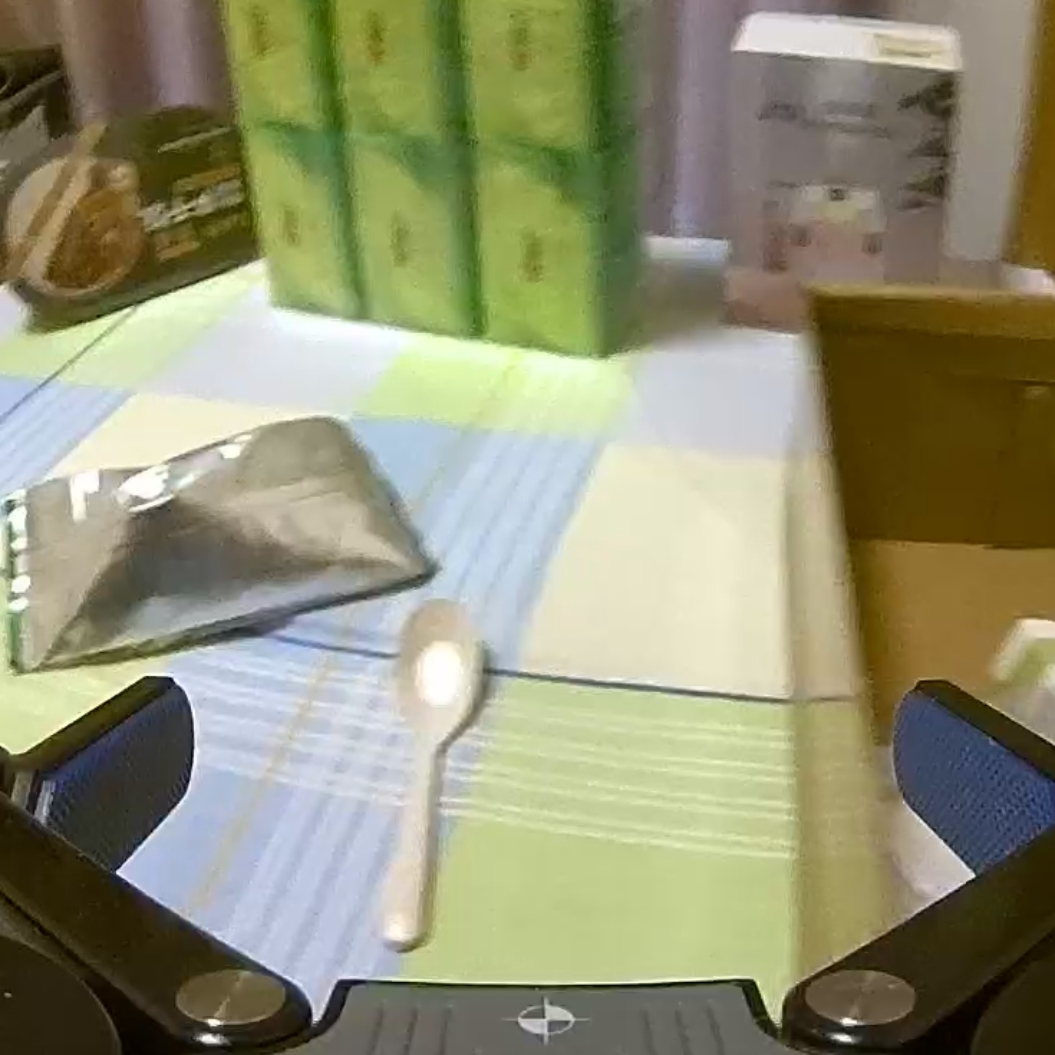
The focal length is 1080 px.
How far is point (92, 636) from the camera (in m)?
0.419
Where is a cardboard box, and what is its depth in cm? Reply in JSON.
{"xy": [973, 457], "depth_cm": 44.5}
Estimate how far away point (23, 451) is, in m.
0.566
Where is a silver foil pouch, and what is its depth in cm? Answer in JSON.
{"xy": [256, 528], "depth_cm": 43.6}
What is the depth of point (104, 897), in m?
0.065
